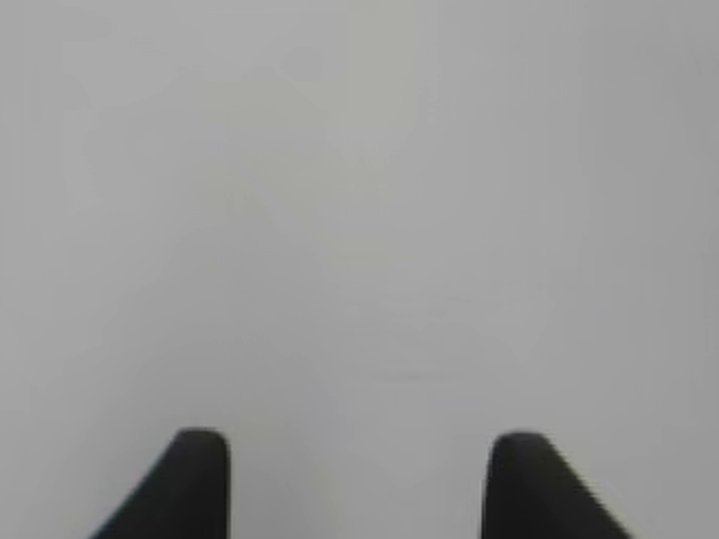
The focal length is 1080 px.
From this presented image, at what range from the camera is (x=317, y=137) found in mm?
514

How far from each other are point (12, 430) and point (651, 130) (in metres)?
0.318

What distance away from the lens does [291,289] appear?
0.454 m

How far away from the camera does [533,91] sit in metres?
0.537

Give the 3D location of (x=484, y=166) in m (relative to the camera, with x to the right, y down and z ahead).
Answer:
(0.059, -0.048, 0.502)

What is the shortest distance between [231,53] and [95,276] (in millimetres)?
156

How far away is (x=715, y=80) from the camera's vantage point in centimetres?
54.3

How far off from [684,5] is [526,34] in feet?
0.301

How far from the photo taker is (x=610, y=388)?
424 millimetres

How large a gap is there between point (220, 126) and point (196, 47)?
2.49 inches

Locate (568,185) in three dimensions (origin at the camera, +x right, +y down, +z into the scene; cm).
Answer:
(9.6, -3.8, 49.4)

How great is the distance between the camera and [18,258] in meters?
0.462

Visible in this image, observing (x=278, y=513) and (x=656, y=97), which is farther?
(x=656, y=97)

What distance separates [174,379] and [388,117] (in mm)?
176

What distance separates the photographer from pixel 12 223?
47.5 cm

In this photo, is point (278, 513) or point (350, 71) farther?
point (350, 71)

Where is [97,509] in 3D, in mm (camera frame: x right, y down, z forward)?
(-93, 85, 390)

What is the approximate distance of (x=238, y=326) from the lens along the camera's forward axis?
44.1cm

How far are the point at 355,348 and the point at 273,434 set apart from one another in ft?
0.163

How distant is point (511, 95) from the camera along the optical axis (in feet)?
1.753
